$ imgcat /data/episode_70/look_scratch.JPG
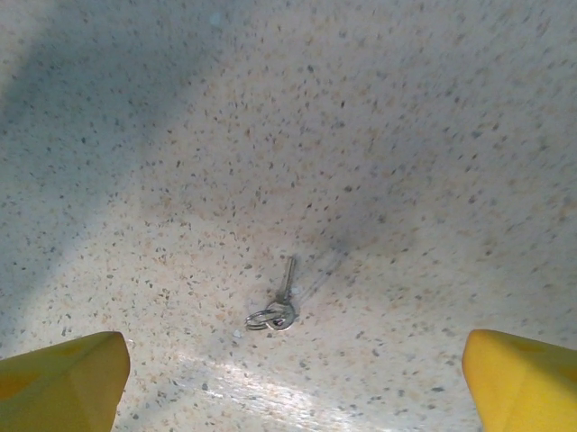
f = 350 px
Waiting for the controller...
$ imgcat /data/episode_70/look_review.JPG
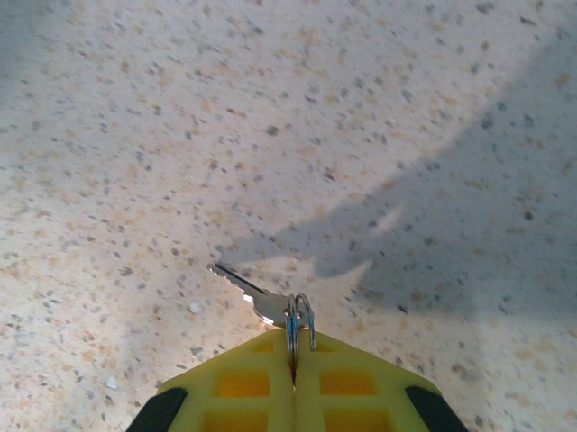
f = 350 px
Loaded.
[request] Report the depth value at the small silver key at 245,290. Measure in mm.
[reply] 110
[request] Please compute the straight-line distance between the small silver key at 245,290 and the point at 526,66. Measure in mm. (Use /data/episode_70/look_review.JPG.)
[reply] 102
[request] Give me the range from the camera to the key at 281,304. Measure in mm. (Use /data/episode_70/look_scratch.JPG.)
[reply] 191
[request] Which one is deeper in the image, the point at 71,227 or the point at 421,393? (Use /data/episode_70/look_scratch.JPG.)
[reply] point at 71,227
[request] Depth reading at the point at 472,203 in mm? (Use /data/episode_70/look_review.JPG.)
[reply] 95
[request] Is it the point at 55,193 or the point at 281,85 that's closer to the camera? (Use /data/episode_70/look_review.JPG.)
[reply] point at 281,85
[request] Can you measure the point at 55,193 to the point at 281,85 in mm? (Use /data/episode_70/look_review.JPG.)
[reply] 98
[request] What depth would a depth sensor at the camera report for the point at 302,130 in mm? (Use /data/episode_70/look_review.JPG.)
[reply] 111
